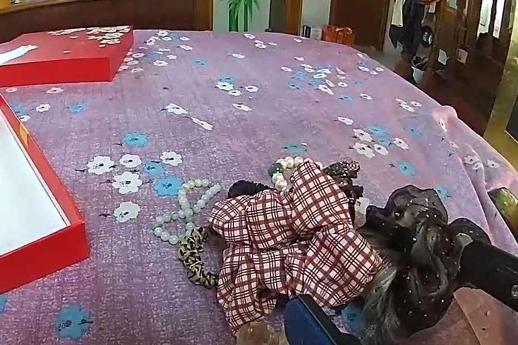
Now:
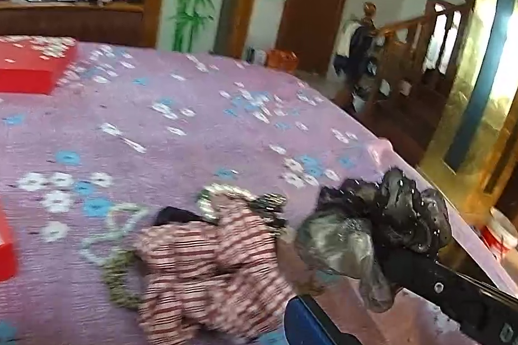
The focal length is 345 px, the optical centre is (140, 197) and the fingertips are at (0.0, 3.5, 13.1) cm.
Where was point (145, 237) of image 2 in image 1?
[218, 211]
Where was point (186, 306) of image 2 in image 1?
[263, 278]
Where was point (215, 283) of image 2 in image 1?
[291, 250]
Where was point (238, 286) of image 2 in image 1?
[316, 251]
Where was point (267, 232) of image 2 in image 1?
[341, 192]
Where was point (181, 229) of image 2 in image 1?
[252, 198]
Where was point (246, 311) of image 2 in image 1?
[326, 277]
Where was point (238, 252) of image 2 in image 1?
[314, 215]
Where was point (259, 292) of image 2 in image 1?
[337, 255]
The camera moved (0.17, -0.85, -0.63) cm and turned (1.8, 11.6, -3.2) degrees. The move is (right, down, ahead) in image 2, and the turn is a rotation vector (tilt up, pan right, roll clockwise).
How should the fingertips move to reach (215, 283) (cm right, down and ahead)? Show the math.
In image 1: (291, 250)
Lens distortion: too large to triangulate
Depth by eye ≈ 15.7 cm
Right of the camera ≈ 3.5 cm
Down from the camera ≈ 4.1 cm
Offset = (right, down, depth) - fingertips = (3.5, 4.1, 15.7) - (0.0, 3.5, 13.1) = (3.5, 0.6, 2.6) cm
Between the fingers? no
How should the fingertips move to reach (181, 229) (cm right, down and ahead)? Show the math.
In image 1: (252, 198)
Lens distortion: small
Without the rotation = (252, 198) rotated by (-1.8, -11.6, 3.2) degrees = (178, 213)
Shift in y = 213 - 229 = -16 px
Pixels from centre = 213 - 197 = 16 px
Depth = (focal length * move down - pixels from centre * move ahead) / shift = (345 * (-0.85) - 16 * (-0.63)) / (-16) = (-293.25 - (-10.08)) / (-16) = -283.17 / (-16) = 17.7 cm
Right of the camera = (x - centre x) * depth / focal length = (181 - 140) * 17.7 / 345 = 2.1 cm
Down from the camera = (y - centre y) * depth / focal length = (229 - 197) * 17.7 / 345 = 1.6 cm
Offset = (right, down, depth) - fingertips = (2.1, 1.6, 17.7) - (0.0, 3.5, 13.1) = (2.1, -1.9, 4.6) cm
Between the fingers? no
